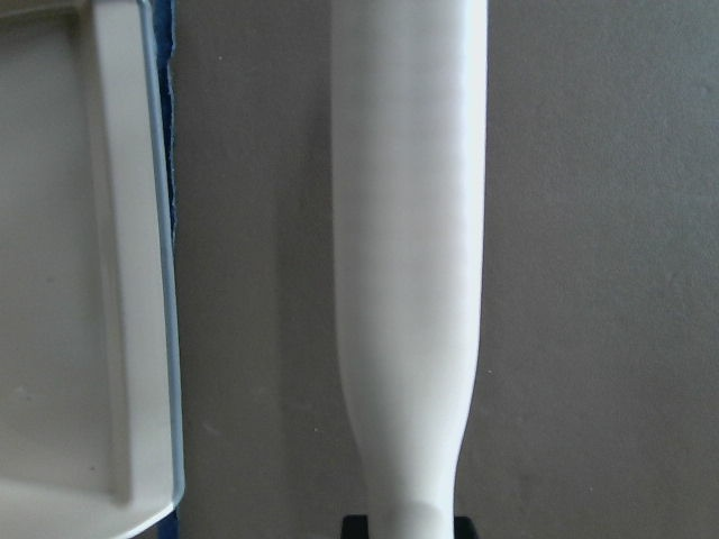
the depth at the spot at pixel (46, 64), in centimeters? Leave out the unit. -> 22.6
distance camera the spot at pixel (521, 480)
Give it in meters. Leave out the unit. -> 0.239
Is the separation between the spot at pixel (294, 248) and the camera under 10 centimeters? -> No
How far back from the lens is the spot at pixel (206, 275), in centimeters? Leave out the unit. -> 23.4
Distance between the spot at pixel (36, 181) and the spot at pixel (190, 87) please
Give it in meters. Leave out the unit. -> 0.081
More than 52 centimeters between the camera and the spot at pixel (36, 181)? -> No
